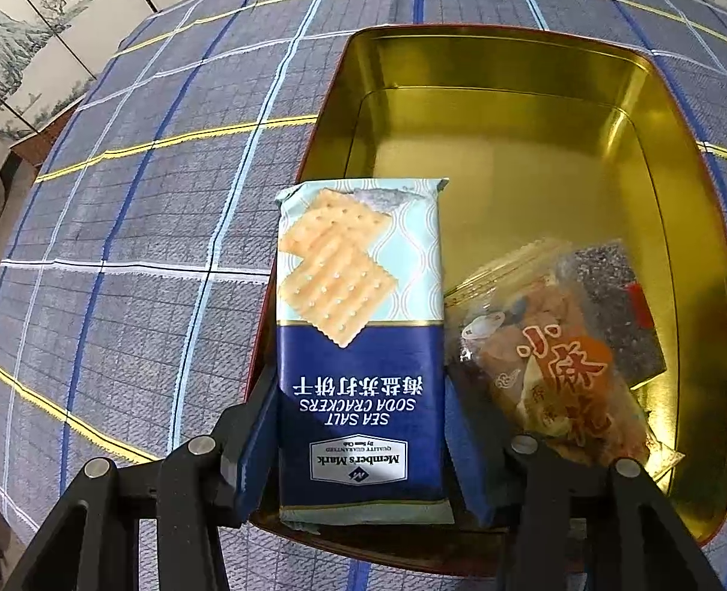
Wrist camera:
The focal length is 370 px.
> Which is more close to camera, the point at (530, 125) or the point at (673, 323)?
point at (673, 323)
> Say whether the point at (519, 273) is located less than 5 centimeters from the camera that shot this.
No.
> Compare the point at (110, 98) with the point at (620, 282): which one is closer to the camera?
point at (620, 282)
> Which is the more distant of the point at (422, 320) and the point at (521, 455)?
point at (422, 320)
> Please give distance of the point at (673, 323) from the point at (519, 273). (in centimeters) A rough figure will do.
10
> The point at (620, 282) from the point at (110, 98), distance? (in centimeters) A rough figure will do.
49
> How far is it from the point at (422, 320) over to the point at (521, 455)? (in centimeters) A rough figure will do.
5
